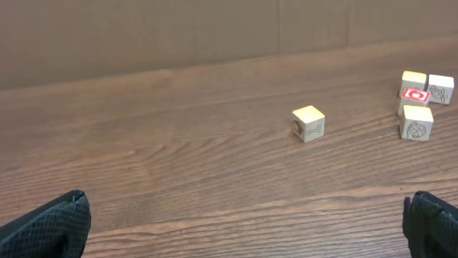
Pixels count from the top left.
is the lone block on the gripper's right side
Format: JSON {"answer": true}
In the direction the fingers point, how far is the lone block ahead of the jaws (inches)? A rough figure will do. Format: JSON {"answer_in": 10}
